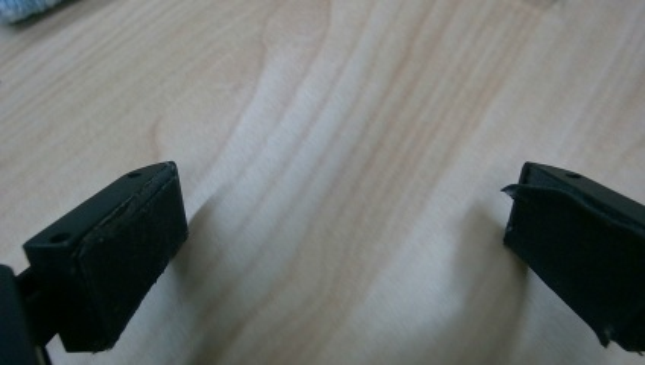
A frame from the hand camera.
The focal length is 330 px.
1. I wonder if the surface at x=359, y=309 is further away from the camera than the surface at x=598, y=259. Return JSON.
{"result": true}
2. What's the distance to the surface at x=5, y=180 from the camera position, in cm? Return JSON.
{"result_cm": 10.6}
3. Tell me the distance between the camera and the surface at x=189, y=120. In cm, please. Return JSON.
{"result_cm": 11.4}
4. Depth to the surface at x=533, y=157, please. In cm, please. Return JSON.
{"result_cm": 10.7}
